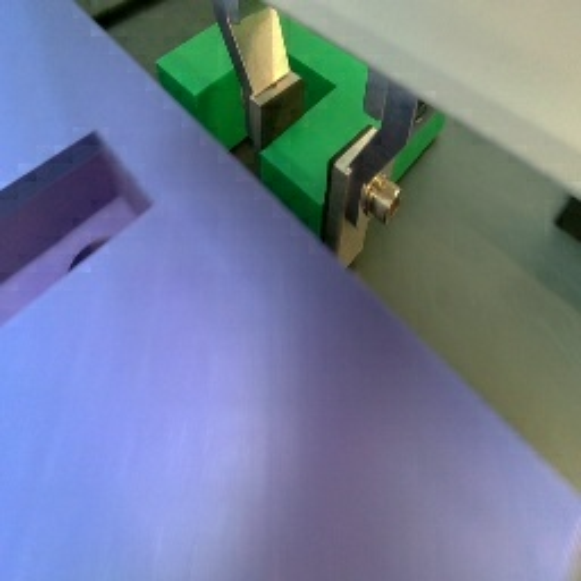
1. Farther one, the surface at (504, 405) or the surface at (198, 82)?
surface at (198, 82)
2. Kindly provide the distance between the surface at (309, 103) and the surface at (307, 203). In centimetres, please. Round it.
7
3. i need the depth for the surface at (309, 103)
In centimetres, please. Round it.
18
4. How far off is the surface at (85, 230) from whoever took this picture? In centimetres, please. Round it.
12
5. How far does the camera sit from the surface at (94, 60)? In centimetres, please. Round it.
12
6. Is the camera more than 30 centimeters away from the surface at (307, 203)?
Nope.
